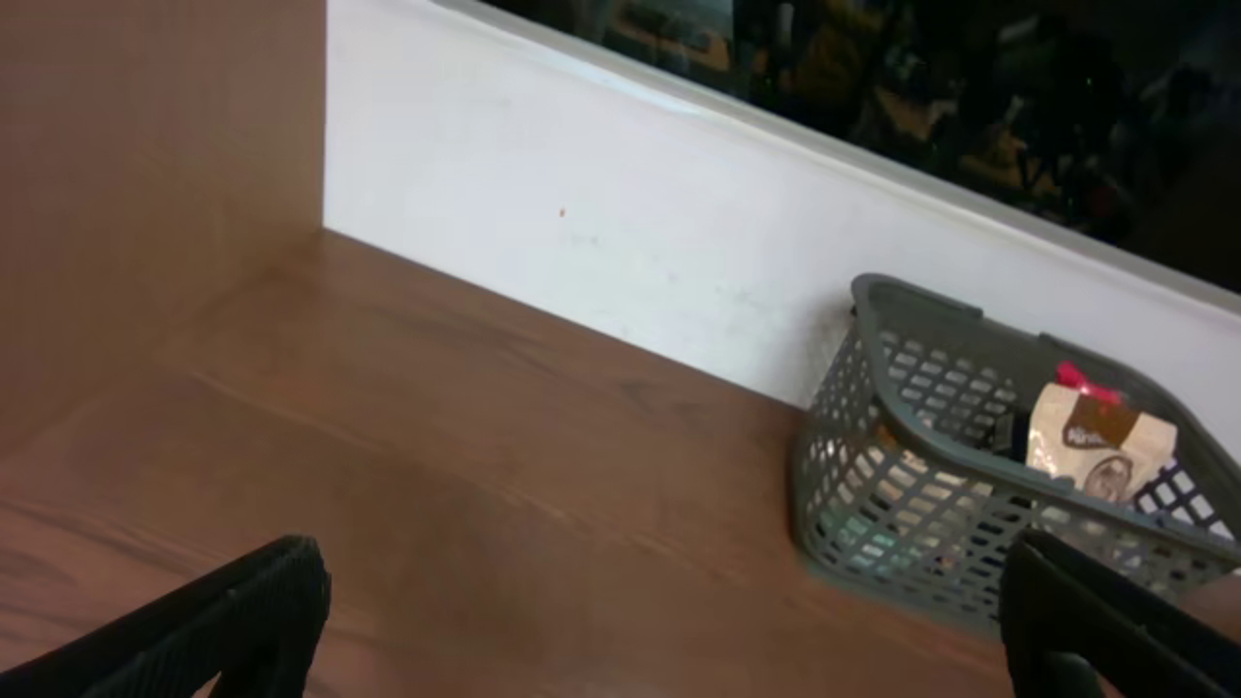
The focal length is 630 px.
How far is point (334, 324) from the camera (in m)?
0.82
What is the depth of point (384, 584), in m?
0.58
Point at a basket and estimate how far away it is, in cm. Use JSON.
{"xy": [916, 505], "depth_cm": 62.3}
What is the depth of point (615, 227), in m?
0.87
